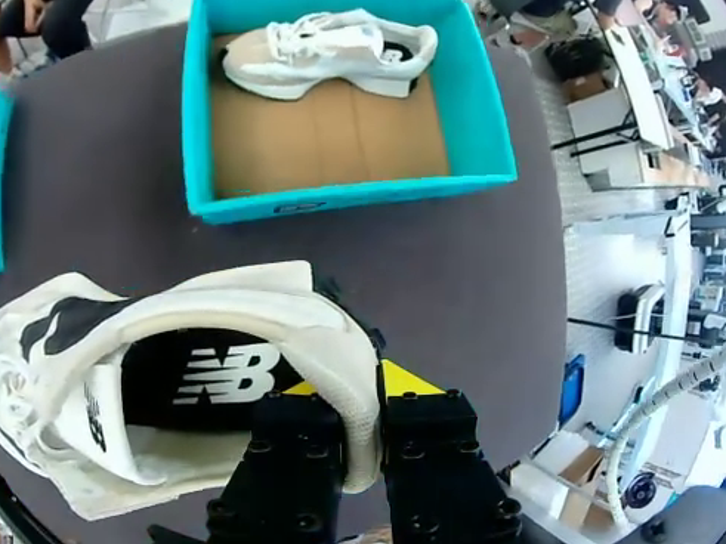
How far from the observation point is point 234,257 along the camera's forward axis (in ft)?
1.238

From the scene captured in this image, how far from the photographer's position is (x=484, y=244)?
19.99 inches

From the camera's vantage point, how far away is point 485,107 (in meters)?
0.357

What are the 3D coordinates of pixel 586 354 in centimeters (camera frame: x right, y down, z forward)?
(172.7, 67.6, 191.4)

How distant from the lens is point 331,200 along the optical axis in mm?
317

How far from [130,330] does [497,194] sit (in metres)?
0.560

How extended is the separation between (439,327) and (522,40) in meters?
1.831

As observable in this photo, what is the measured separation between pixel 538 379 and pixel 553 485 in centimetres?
134.6

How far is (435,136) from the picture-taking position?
1.490ft

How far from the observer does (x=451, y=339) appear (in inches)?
19.68

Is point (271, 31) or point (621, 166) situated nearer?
point (271, 31)

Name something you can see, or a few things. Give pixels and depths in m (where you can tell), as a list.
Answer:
- sneaker [243, 291]
- shoebox [345, 195]: 0.290 m

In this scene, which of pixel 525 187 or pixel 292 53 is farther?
pixel 525 187

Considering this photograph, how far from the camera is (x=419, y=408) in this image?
86mm

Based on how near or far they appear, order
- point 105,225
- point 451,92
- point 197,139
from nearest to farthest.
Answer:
point 197,139
point 105,225
point 451,92

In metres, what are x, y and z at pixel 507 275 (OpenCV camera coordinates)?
(0.268, 0.010, 0.533)

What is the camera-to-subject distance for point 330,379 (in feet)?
0.286

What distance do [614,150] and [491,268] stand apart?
186.5 centimetres
